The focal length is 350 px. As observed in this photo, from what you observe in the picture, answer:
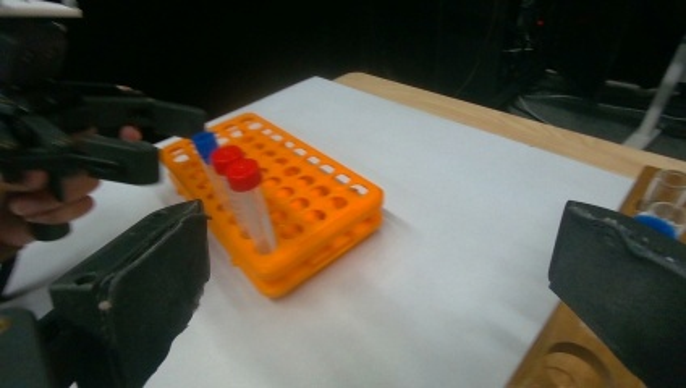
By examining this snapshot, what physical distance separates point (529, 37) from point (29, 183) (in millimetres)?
2018

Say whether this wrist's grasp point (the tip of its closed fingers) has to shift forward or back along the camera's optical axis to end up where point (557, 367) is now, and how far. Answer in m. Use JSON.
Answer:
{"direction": "forward", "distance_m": 0.025}

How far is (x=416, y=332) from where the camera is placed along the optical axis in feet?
0.803

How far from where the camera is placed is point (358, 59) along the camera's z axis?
1625mm

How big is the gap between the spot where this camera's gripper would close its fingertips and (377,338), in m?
0.163

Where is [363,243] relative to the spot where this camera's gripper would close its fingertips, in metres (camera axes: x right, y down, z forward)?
(0.010, 0.038, 0.203)

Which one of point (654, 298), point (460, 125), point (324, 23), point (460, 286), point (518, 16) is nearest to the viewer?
point (654, 298)

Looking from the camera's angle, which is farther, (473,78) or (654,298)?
(473,78)

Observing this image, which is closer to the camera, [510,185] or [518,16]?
[510,185]

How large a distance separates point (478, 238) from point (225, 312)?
0.218 metres

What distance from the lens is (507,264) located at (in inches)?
11.08

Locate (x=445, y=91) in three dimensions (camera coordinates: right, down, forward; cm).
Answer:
(46.3, -45.8, 157.3)

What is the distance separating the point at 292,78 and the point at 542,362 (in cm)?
137.3

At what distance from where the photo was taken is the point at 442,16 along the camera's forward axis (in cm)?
139.4

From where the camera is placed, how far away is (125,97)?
0.850ft

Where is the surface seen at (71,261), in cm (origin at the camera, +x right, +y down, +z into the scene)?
(-26.1, 6.5, 33.6)

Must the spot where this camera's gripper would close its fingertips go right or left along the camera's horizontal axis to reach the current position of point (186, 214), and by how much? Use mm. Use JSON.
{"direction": "left", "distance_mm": 45}

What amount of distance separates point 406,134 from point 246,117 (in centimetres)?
20.4

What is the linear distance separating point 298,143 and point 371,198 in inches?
4.74

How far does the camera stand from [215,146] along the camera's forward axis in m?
0.238

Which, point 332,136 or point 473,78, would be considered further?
point 473,78

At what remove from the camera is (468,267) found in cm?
28.3

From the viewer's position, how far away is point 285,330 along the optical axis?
25.7 cm

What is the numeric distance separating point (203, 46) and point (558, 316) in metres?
1.135

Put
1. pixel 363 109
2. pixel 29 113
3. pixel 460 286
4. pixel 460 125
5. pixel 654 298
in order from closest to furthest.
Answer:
1. pixel 654 298
2. pixel 29 113
3. pixel 460 286
4. pixel 460 125
5. pixel 363 109

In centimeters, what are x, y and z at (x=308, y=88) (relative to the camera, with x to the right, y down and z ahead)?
(-5.9, -18.3, 61.0)

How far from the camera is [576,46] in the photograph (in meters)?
1.576
